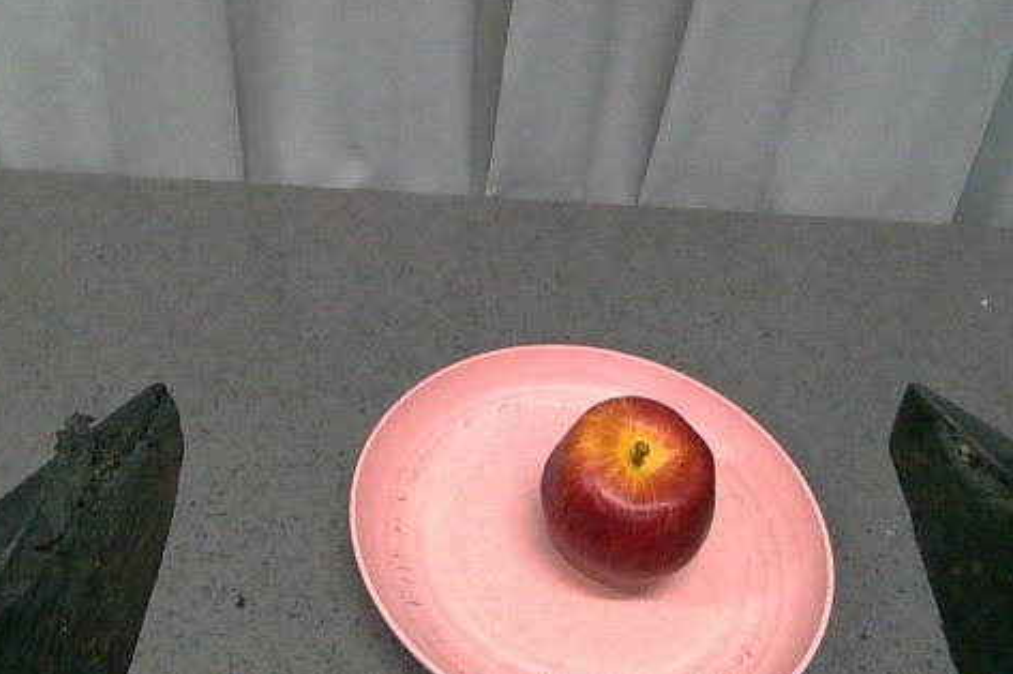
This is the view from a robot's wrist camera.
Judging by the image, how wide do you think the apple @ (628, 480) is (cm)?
Approx. 8.0 centimeters.

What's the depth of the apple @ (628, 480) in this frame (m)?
Approx. 0.366 meters.

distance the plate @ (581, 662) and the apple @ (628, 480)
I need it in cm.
Approx. 8.2 centimeters.

